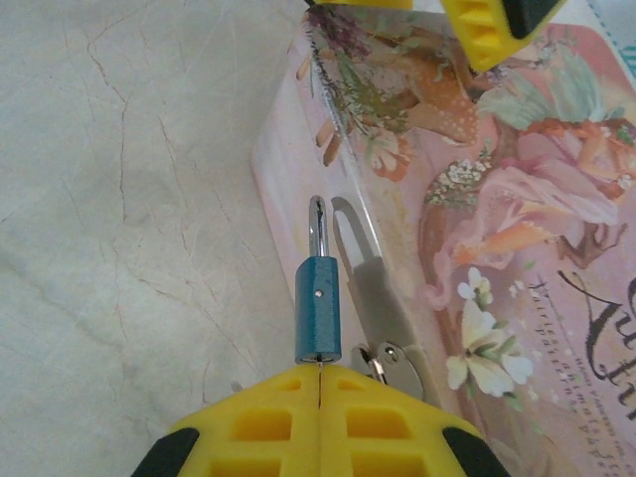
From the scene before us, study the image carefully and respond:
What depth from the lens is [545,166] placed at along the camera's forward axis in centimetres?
14.7

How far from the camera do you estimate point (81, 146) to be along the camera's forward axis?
172 mm

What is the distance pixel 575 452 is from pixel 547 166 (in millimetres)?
97

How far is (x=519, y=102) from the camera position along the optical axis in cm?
15.2

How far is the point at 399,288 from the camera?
0.348ft

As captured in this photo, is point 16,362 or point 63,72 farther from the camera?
point 63,72

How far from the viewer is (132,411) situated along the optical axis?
0.147 meters

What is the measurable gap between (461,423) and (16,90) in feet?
0.688

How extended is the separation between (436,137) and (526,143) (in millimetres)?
43

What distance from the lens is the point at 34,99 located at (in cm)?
17.1

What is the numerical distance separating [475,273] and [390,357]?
0.037 m

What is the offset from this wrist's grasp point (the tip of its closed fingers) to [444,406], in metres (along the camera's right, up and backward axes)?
(0.032, -0.008, -0.007)

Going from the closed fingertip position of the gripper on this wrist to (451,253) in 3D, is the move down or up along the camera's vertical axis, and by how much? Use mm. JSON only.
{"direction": "up", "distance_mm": 31}

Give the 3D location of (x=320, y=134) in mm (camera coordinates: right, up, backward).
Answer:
(2, 33, -124)

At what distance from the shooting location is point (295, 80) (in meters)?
0.134

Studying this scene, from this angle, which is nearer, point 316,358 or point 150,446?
point 316,358

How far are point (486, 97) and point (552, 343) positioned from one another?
90 mm

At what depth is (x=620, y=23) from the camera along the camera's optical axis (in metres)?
0.413

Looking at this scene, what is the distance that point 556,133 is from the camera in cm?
15.6

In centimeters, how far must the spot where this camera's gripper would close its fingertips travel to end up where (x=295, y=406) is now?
2.2

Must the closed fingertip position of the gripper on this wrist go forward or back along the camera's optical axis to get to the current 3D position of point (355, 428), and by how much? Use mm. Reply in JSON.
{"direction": "back", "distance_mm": 20}

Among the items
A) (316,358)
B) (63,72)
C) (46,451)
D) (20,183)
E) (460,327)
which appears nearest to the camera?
(316,358)

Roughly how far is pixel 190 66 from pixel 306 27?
0.105 metres

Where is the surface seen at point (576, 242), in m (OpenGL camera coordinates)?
(0.096, -0.001, -0.141)

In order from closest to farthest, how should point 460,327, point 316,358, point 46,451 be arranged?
point 316,358 < point 460,327 < point 46,451

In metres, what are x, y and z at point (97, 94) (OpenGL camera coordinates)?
(-0.101, 0.068, -0.182)
